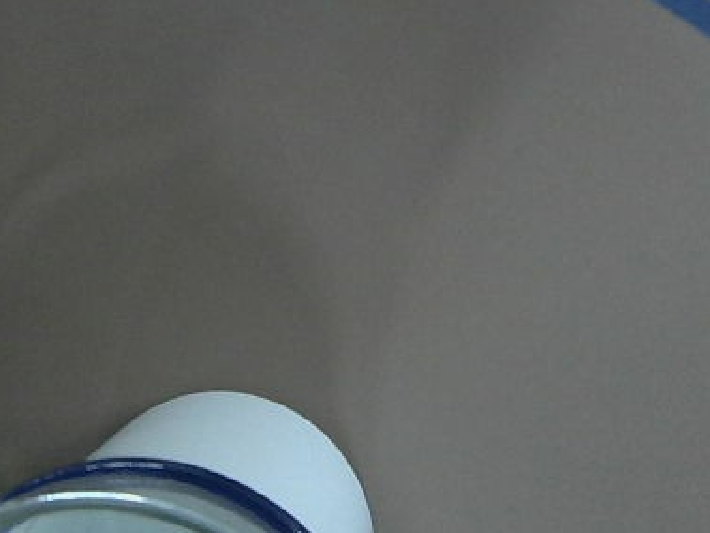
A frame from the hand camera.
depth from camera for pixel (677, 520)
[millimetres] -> 283 millimetres
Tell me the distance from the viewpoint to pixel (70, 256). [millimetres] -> 288 millimetres
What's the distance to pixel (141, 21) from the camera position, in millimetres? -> 280 millimetres
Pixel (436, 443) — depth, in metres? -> 0.286 metres
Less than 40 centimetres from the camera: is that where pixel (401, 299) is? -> Yes
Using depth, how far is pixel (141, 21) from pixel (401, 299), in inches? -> 4.9 inches
